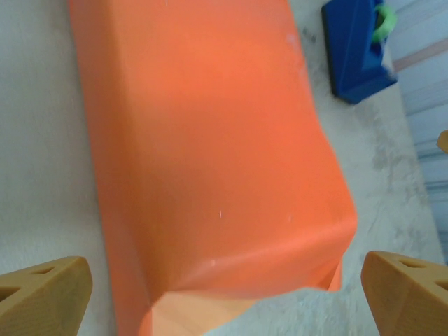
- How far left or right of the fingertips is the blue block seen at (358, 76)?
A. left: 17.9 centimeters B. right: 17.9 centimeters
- B. right: 17.9 centimeters
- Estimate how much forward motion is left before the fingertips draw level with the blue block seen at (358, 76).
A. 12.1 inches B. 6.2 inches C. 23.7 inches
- A. 12.1 inches
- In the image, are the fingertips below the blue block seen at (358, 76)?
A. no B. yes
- B. yes
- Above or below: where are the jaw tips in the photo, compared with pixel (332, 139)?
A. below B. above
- A. below
